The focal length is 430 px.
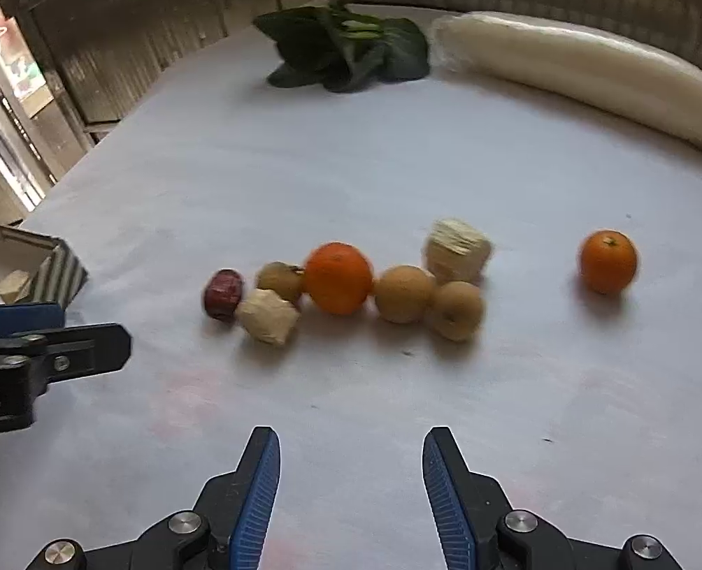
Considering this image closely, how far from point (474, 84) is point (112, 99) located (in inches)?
36.69

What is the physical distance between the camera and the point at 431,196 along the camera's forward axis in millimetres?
256

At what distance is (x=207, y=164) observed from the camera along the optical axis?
0.320 metres

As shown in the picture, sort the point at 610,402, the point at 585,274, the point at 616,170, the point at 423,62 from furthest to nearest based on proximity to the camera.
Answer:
the point at 423,62 → the point at 616,170 → the point at 585,274 → the point at 610,402

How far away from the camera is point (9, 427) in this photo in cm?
8.3

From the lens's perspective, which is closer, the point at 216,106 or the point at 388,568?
the point at 388,568

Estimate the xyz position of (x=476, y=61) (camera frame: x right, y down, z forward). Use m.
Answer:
(0.112, -0.204, 0.341)

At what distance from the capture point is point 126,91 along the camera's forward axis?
0.850 meters

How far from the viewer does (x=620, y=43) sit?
256 mm

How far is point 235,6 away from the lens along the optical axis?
1.923 ft

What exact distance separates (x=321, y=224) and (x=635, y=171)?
22.6 centimetres

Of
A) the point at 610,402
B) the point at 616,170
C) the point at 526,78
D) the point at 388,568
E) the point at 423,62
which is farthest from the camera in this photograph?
the point at 423,62

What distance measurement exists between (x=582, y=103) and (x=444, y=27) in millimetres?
139

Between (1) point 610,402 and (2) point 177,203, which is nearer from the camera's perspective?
(1) point 610,402

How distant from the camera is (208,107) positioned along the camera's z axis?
394 millimetres

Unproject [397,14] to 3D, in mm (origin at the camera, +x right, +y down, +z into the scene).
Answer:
(59, -344, 466)

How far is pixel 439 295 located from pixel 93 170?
0.364 metres

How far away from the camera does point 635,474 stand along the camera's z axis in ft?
0.458

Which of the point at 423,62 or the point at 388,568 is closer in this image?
the point at 388,568

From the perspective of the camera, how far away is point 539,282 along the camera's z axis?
207 mm

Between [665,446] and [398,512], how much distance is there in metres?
0.123

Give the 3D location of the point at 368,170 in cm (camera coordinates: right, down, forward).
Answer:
(1.1, -7.6, 28.0)

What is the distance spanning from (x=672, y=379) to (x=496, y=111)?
0.238 m
